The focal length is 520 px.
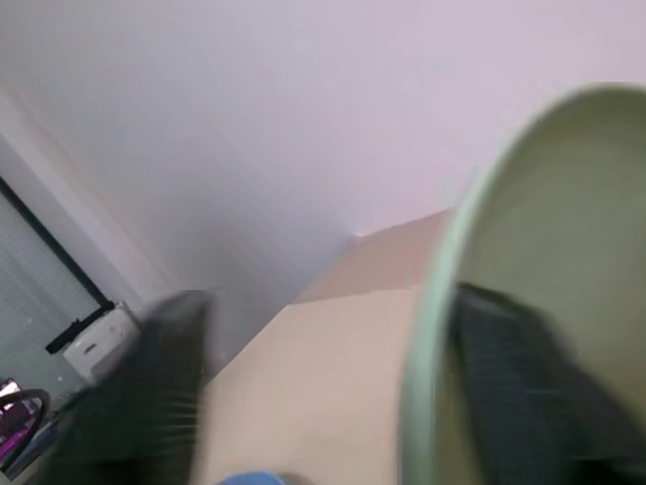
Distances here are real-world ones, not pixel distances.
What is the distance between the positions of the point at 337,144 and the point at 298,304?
0.847ft

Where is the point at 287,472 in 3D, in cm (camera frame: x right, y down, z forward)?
(-3.0, 19.8, 42.6)

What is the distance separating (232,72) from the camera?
2.761ft

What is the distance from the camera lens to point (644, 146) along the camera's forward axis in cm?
13.8

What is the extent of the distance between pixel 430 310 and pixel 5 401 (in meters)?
0.251

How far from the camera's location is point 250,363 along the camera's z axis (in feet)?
2.353

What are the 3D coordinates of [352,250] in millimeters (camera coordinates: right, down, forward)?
(49, 15, 880)

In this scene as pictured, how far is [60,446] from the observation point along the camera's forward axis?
2.48 inches

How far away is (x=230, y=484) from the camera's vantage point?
1.348ft

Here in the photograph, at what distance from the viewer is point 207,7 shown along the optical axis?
2.596 feet

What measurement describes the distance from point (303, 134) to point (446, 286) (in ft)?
2.517

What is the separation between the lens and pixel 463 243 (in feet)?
0.317

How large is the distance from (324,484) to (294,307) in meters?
0.437

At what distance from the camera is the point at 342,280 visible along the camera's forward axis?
78.7 cm

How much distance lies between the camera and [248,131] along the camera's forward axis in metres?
0.906

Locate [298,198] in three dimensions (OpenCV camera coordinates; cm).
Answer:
(-4.7, -7.9, 93.9)
